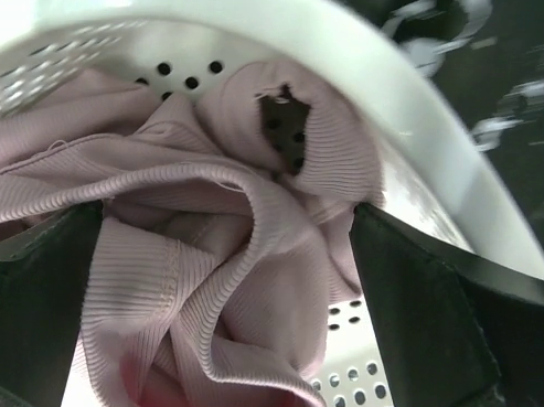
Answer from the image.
Query: Is it true that the part of the white basket located at (132,31) is anywhere but the left half of the image?
Result: no
Query: Which side should I shove the white basket located at (132,31) from, right or left, so it slides out of the frame across the more distant side edge?
Result: left
